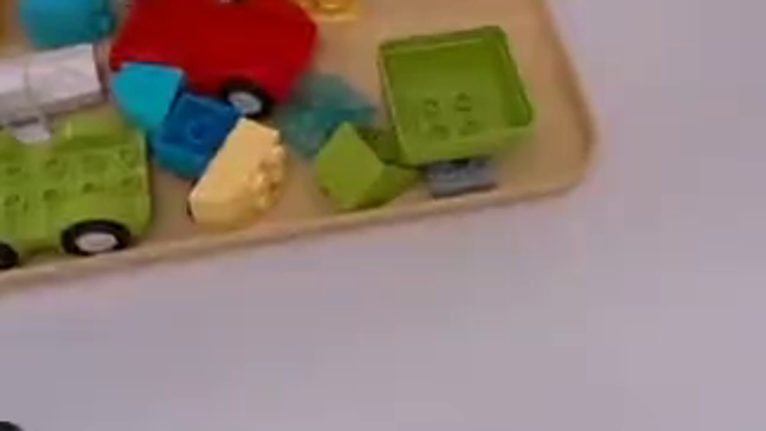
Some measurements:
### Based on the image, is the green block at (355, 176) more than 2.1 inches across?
no

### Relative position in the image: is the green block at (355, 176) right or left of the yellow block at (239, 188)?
right

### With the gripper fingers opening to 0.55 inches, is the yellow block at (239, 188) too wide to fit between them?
yes

